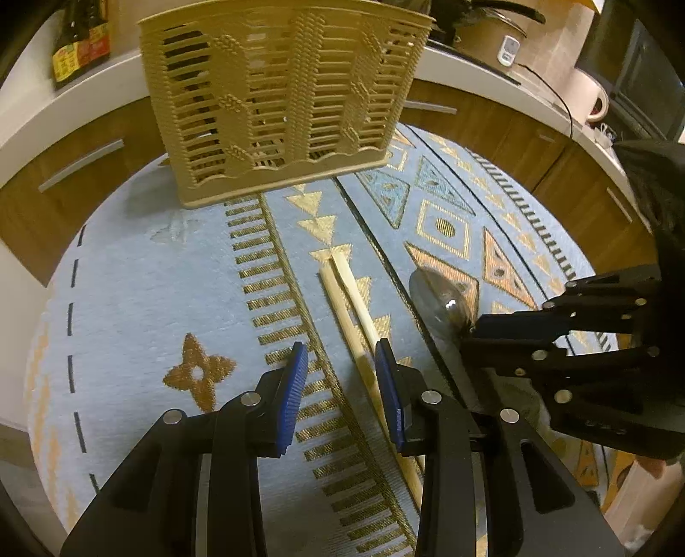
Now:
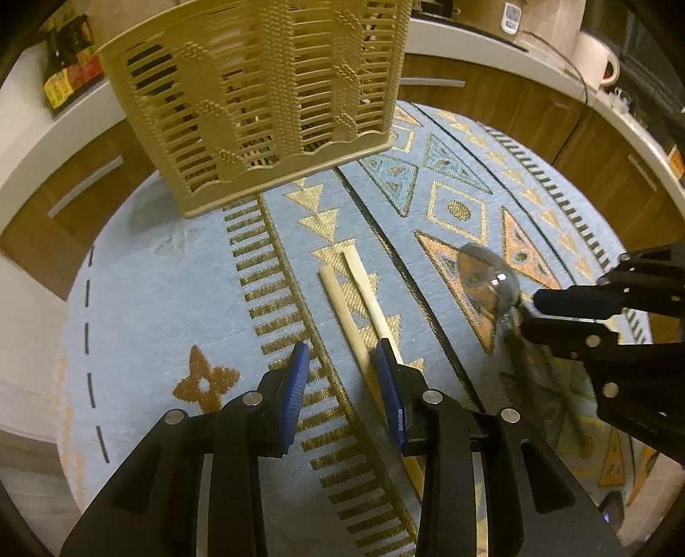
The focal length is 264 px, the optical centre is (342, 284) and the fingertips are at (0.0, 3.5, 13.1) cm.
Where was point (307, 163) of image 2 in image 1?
[309, 170]
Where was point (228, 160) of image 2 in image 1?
[238, 156]
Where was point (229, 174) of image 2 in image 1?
[236, 170]
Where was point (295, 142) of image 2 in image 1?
[302, 148]
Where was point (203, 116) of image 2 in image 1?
[224, 110]
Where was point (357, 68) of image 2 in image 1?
[370, 87]
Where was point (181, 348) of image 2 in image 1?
[177, 336]
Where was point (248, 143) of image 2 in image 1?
[258, 143]
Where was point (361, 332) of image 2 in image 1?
[356, 329]
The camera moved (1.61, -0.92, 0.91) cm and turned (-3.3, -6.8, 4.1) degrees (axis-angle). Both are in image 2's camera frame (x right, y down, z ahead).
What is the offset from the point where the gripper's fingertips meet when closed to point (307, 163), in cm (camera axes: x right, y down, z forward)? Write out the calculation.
Match in image 1: (309, 170)
Lens distortion: small
Corrected for the turn = (309, 170) rotated by (3.3, 6.8, -4.1) degrees = (331, 154)
Disparity in x = 331 − 307 = 24 px
Pixels from centre = 331 − 342 = -11 px
Depth = (focal length × move right − pixels from centre × move ahead) / disparity = (264 × 1.61 − (-11) × 0.91) / 24 = (425.04 − (-10.01)) / 24 = 435.05 / 24 = 18.1 cm
Right of the camera ≈ -2.6 cm
Down from the camera ≈ -9.0 cm
From the fingertips = (right, down, depth) − fingertips = (-2.6, -9.0, 18.1) − (0.0, 3.5, 13.1) = (-2.6, -12.5, 5.0) cm
Between the fingers? no
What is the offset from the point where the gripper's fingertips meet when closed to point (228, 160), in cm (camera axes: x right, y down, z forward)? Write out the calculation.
Match in image 1: (238, 156)
Lens distortion: significant, but it mostly cancels in the depth
Corrected for the turn = (238, 156) rotated by (3.3, 6.8, -4.1) degrees = (261, 149)
Disparity in x = 261 − 228 = 33 px
Pixels from centre = 261 − 342 = -81 px
Depth = (focal length × move right − pixels from centre × move ahead) / disparity = (264 × 1.61 − (-81) × 0.91) / 33 = (425.04 − (-73.71)) / 33 = 498.75 / 33 = 15.1 cm
Right of the camera ≈ -7.6 cm
Down from the camera ≈ -8.3 cm
From the fingertips = (right, down, depth) − fingertips = (-7.6, -8.3, 15.1) − (0.0, 3.5, 13.1) = (-7.6, -11.8, 2.0) cm
Between the fingers? no
